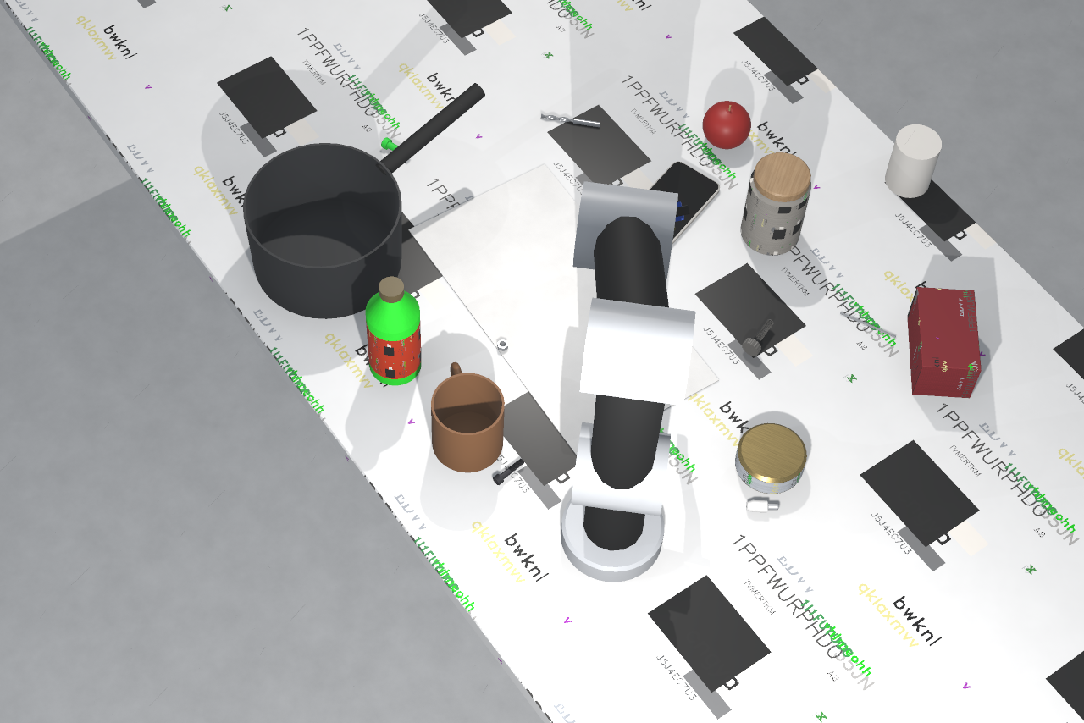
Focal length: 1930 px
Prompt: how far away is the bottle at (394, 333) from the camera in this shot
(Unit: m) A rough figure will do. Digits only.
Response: 2.3

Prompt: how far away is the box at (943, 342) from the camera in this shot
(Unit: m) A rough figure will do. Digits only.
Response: 2.4

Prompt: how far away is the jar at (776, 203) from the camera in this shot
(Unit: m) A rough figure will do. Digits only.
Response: 2.5

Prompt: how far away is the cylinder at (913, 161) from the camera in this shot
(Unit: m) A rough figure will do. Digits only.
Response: 2.6

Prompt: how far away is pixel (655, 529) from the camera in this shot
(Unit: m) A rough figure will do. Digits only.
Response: 2.3

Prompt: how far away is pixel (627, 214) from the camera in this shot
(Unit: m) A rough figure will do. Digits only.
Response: 2.0

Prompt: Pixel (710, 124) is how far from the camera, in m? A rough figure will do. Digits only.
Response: 2.6

